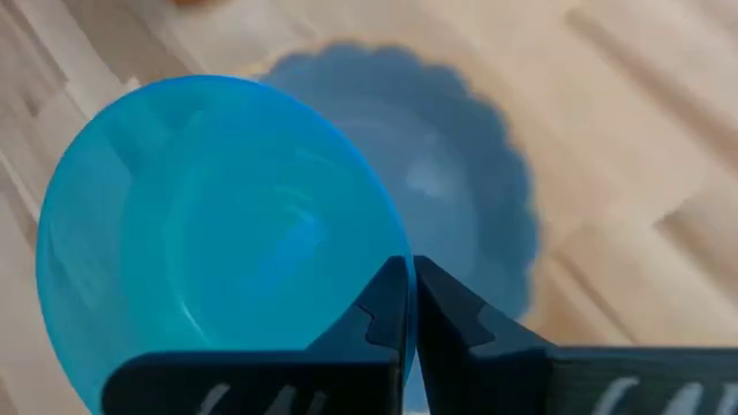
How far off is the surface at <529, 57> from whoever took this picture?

about 21.7 cm

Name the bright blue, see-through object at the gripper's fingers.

A plastic bowl

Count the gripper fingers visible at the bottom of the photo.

Two fingers

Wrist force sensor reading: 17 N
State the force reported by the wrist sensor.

17 N

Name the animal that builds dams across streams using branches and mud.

The beaver

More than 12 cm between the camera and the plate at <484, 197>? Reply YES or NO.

YES

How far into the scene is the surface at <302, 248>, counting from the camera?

about 13.4 cm

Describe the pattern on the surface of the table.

It has a light wood grain with plank-like strips in different shades of tan.

